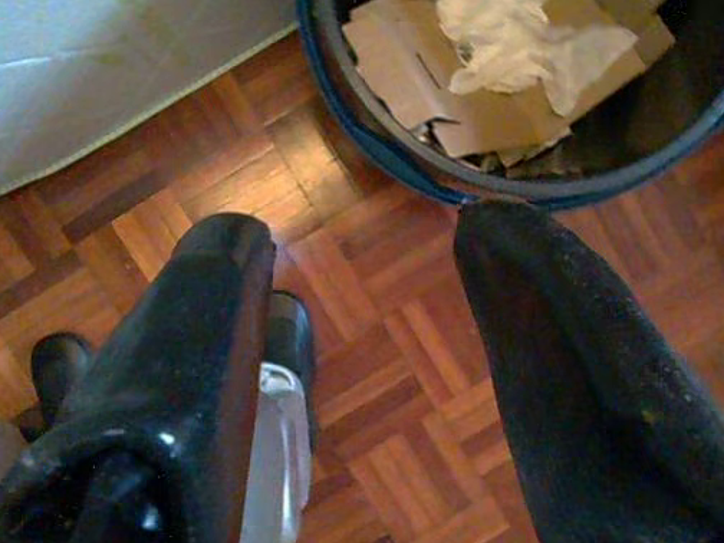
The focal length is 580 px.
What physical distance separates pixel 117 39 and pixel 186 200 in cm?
21.4

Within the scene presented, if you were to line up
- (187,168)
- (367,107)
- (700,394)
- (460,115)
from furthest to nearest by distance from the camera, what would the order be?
1. (187,168)
2. (460,115)
3. (367,107)
4. (700,394)

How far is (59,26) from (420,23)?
0.25 m

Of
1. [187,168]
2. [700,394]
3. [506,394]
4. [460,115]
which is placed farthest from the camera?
[187,168]

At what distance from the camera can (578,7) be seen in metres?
0.43

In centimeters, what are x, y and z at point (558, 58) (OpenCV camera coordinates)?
(15.0, -16.3, 43.5)

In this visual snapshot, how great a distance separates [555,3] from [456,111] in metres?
0.12

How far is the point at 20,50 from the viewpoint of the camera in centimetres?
36.5

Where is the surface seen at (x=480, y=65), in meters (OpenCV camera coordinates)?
(0.091, -0.158, 0.438)

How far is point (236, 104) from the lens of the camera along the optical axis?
601mm

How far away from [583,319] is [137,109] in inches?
23.16

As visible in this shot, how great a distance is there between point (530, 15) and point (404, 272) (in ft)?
0.95

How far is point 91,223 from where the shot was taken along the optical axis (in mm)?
604

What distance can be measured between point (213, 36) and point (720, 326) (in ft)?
2.06

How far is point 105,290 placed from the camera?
0.61 meters

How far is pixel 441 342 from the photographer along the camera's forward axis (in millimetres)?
641

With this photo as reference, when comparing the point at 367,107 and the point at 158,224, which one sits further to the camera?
the point at 158,224

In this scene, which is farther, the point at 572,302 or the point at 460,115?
the point at 460,115

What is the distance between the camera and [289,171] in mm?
611

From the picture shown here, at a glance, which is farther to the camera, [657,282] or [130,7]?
[657,282]

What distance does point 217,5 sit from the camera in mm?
449

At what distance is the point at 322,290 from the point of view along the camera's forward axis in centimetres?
63.0

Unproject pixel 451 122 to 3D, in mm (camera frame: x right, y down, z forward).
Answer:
(64, -106, 407)
